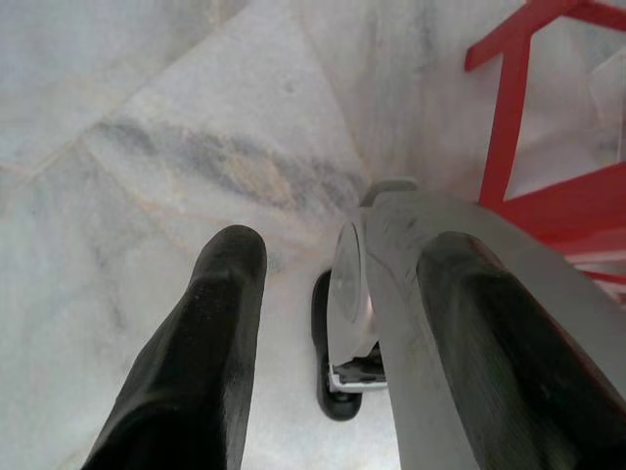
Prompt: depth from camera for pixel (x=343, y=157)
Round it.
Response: 59 cm

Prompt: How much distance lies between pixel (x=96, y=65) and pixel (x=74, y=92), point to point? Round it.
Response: 5 cm

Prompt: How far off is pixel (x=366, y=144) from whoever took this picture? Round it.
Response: 59 cm

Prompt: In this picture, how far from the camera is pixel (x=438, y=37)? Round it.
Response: 60 cm

